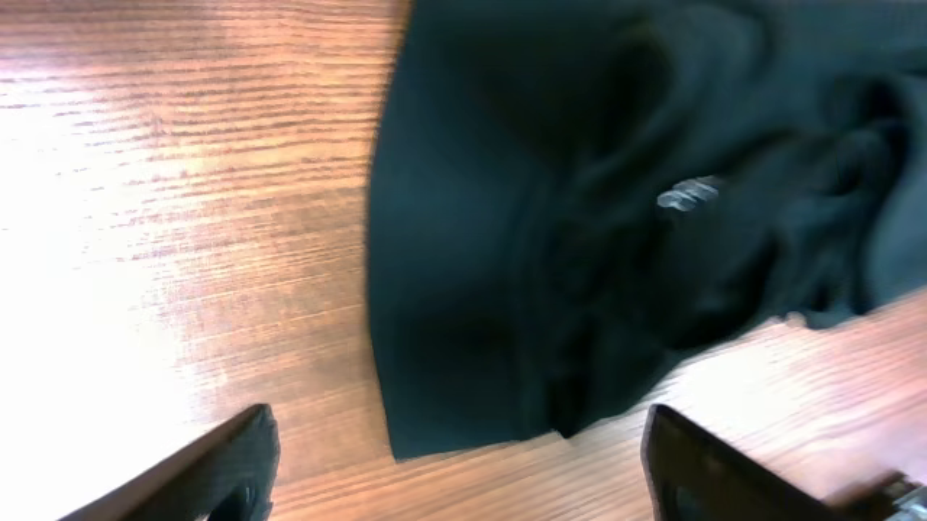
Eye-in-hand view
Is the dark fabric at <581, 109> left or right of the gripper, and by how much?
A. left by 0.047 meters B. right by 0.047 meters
B

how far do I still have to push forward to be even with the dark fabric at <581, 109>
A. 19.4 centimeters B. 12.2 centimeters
B

